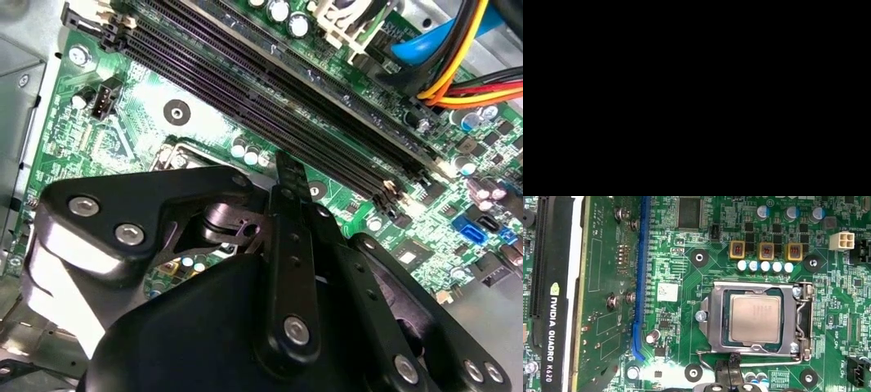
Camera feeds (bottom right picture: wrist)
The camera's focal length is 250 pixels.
- I'd like to know the width of the cpu at x=757, y=316. Give it in centimetres. Tell me briefly.
- Around 3.1 centimeters, I'd say.
- Quick one: depth of the cpu at x=757, y=316? Give it in centimetres. Tell me briefly.
- About 15.6 centimeters from the camera.
